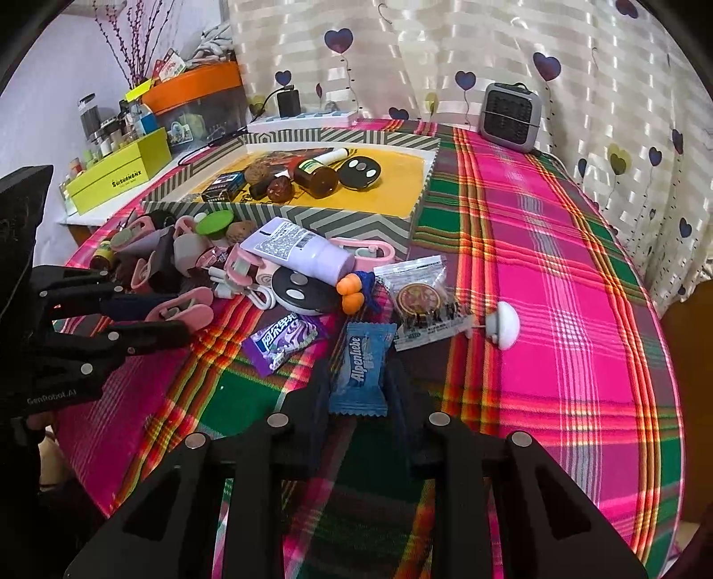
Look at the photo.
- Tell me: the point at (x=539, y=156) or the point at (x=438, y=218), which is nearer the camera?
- The point at (x=438, y=218)
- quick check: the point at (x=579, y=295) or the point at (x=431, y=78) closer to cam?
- The point at (x=579, y=295)
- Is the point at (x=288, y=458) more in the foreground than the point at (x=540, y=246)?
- Yes
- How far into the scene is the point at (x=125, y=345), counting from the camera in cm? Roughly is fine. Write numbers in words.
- Eleven centimetres
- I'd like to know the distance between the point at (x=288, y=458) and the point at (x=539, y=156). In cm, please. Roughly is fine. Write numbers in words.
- Sixty-one centimetres
